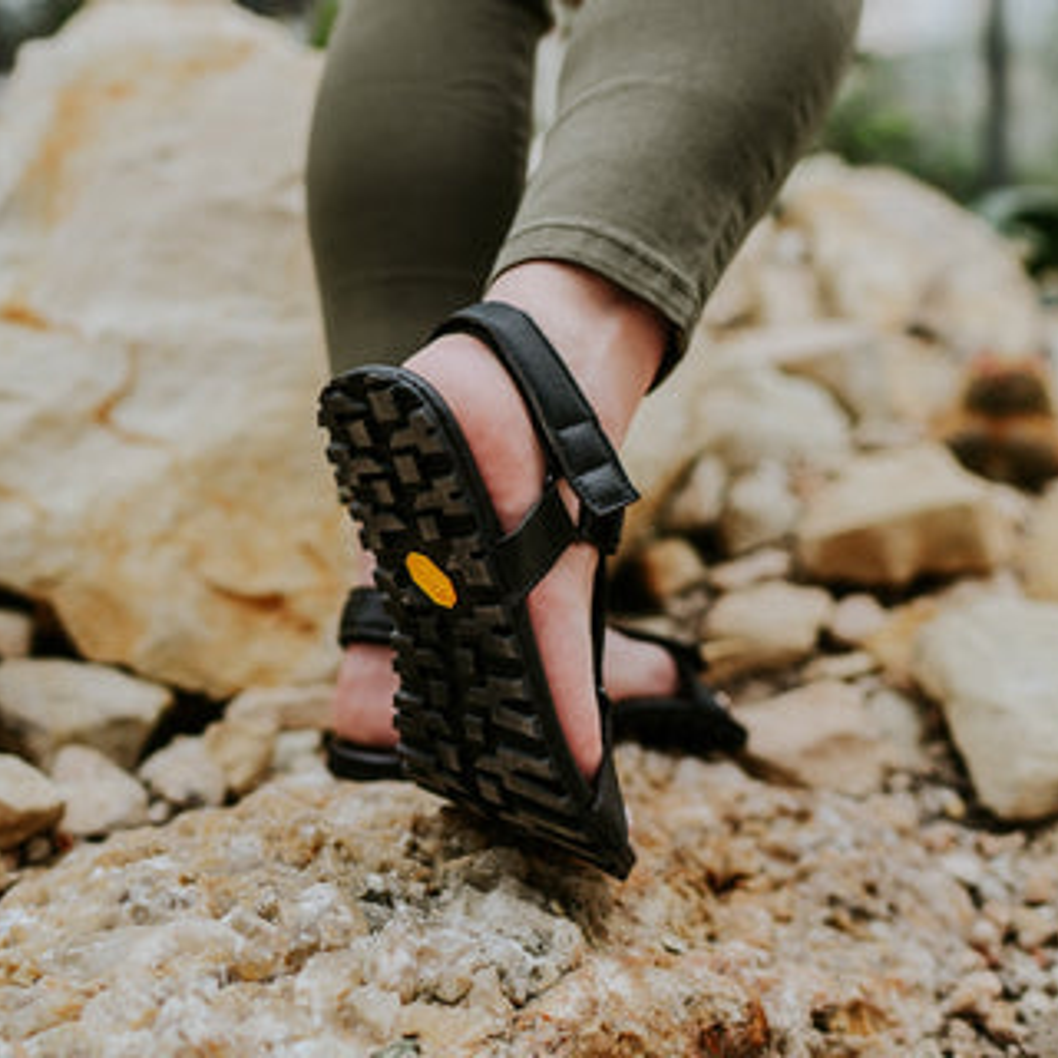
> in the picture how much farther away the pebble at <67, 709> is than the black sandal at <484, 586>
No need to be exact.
Roughly 0.28 meters.
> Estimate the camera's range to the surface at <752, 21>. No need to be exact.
Roughly 0.59 meters.
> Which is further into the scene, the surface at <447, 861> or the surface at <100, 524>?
The surface at <100, 524>.
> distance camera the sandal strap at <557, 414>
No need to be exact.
Roughly 0.57 meters.
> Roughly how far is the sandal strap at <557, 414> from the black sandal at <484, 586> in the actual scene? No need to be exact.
Roughly 0.07 meters.
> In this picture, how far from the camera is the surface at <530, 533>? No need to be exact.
Roughly 0.56 meters.
